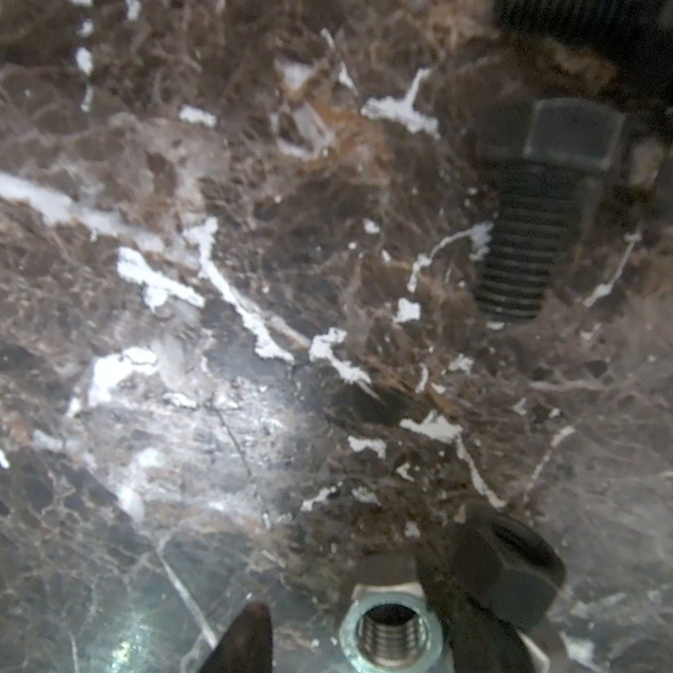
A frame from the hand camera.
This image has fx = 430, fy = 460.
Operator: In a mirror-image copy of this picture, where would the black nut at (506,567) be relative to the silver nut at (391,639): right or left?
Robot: left
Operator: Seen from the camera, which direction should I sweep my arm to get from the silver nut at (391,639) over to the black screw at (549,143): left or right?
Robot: right
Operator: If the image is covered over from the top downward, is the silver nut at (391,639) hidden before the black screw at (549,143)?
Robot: no
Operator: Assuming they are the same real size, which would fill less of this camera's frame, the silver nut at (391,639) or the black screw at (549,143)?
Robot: the silver nut
